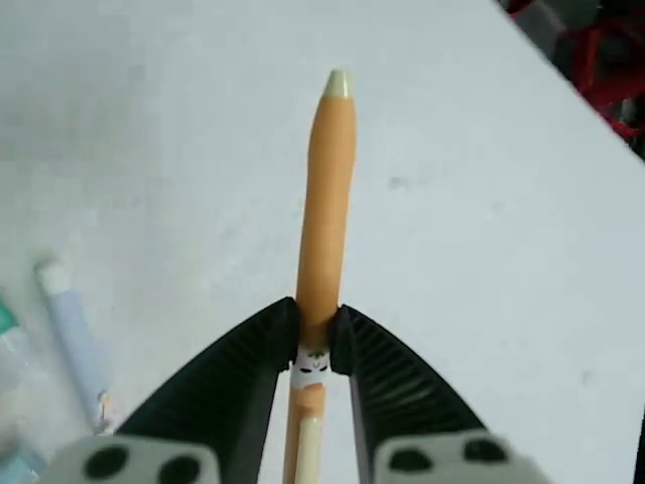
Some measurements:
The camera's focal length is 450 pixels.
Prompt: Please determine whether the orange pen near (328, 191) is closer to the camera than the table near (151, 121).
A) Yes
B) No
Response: A)

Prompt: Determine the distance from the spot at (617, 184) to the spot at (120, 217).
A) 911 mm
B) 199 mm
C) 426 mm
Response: C)

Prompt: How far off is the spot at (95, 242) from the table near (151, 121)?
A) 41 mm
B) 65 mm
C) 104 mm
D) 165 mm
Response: B)

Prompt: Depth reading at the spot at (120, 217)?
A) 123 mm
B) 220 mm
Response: B)

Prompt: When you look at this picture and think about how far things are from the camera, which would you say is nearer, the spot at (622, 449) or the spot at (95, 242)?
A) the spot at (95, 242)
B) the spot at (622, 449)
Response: A)

